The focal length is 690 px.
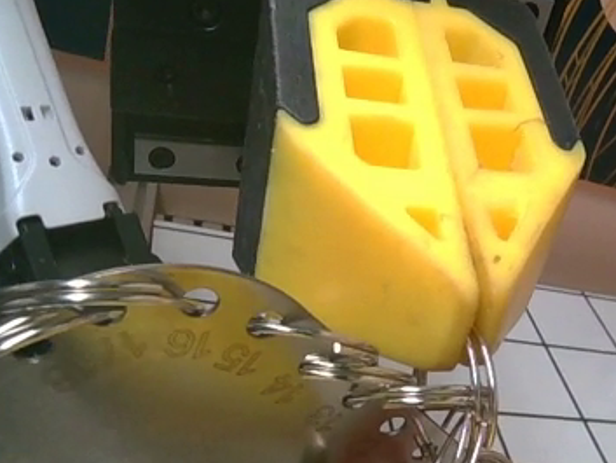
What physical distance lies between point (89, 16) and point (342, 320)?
617mm

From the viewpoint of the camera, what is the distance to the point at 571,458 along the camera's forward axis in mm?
564

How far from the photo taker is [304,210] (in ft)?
0.320

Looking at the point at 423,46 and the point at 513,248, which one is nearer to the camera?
the point at 513,248

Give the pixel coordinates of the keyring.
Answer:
[480, 414]

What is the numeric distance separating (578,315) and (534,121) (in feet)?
2.337

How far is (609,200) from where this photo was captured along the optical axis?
81.8 cm

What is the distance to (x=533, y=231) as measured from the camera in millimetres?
95

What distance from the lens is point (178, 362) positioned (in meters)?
0.102

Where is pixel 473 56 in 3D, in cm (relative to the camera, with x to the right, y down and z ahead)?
(3.0, -3.2, 12.3)

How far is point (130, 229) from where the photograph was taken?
0.411 m

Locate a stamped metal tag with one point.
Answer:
(135, 425)

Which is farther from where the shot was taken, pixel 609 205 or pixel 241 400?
pixel 609 205

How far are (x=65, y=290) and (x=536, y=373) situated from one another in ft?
2.040

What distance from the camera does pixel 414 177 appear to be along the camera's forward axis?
0.314 feet

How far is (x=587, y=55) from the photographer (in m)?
0.712

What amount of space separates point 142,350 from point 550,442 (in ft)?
1.817

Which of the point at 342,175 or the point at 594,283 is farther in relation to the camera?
the point at 594,283

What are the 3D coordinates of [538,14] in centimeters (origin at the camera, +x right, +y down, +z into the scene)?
(5.4, -5.1, 15.9)
